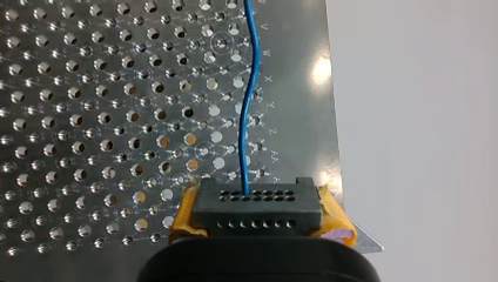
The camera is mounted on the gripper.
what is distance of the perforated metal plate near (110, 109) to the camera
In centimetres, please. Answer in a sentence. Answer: The range from the camera to the perforated metal plate near (110, 109) is 26.1 centimetres.
